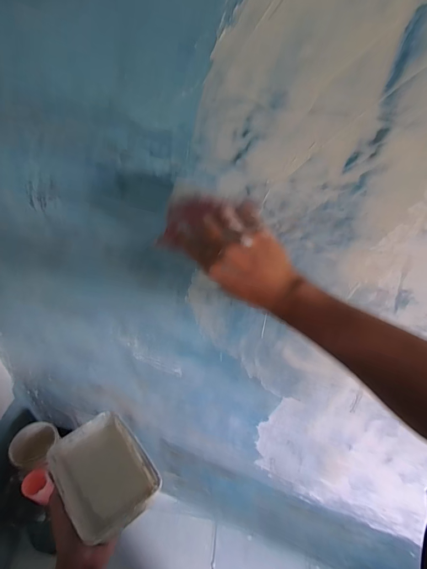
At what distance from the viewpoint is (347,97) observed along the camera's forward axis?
12.53 inches

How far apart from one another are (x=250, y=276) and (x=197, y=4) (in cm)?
27.4

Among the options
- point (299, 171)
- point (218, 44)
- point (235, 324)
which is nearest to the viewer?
point (218, 44)

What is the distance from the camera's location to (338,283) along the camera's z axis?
1.487 ft

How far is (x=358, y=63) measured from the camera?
30.0 cm

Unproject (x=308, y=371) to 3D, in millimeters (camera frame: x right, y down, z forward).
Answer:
(177, 164, 598)

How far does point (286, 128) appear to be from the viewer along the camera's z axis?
355 millimetres

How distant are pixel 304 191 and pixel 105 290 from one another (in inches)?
18.07

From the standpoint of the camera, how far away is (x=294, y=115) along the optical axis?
0.344 m

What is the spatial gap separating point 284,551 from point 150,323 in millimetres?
1250

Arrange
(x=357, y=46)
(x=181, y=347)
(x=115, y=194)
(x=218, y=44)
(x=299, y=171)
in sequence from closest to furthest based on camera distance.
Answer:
1. (x=357, y=46)
2. (x=218, y=44)
3. (x=299, y=171)
4. (x=115, y=194)
5. (x=181, y=347)

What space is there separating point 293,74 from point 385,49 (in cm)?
8.2

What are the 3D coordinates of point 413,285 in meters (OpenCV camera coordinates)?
(0.262, 0.002, 0.417)

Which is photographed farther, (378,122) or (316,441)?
(316,441)

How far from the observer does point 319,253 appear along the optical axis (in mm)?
437

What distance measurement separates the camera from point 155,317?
0.659 meters

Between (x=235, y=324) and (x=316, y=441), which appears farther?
(x=316, y=441)

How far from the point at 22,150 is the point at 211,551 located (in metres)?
1.577

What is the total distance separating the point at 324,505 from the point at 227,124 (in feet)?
3.447

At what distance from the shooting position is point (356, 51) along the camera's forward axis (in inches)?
11.64

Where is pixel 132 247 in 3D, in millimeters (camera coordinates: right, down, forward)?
(-144, -66, 565)

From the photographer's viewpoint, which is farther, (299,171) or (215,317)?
(215,317)

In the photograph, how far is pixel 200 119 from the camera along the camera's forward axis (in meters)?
0.382
